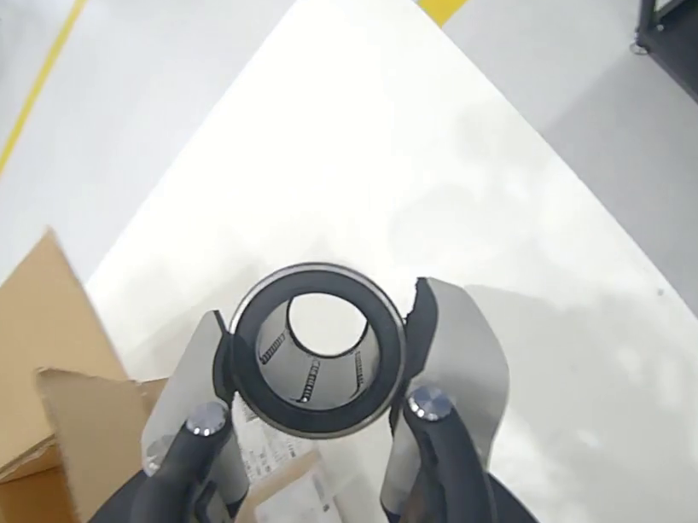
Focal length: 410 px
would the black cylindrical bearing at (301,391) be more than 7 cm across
nope

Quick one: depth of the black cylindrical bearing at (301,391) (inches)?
4.7

